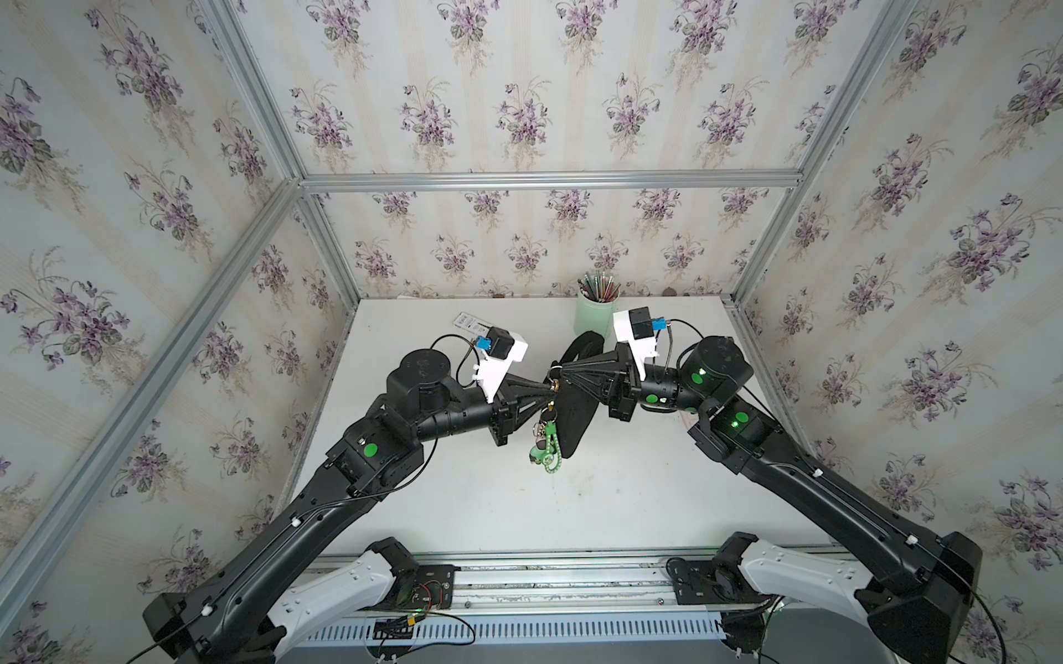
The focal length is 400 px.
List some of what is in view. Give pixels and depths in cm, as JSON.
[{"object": "black knitted shoulder bag", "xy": [573, 411], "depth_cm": 55.7}, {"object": "green charm keychain", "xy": [550, 457], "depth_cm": 62.7}, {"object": "small circuit board", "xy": [392, 629], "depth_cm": 72.6}, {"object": "green pencil cup", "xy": [588, 313], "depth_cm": 105.5}, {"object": "aluminium base rail", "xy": [783, 555], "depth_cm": 59.6}, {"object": "coloured pencils bunch", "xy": [600, 288], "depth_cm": 107.3}]
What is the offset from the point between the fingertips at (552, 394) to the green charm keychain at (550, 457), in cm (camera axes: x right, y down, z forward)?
-0.2, 10.4, 3.6
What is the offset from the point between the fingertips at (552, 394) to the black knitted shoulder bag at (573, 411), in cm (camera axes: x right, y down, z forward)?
2.8, 1.9, -3.4
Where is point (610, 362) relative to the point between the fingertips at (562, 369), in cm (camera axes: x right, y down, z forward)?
6.4, -1.2, -2.3
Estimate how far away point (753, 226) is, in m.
1.08
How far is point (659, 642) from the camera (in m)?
0.71
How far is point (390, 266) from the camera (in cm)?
119.0
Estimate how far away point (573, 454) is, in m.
0.68
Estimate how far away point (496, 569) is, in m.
0.78
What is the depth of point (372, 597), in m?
0.60
